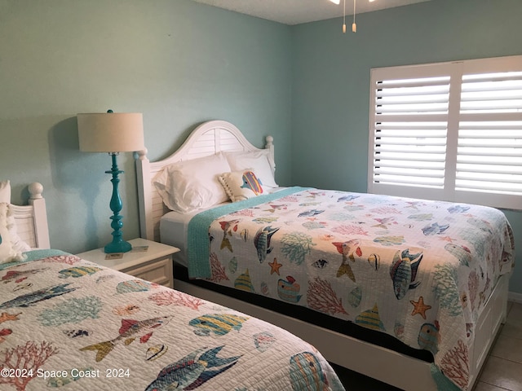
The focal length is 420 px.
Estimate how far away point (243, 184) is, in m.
3.365
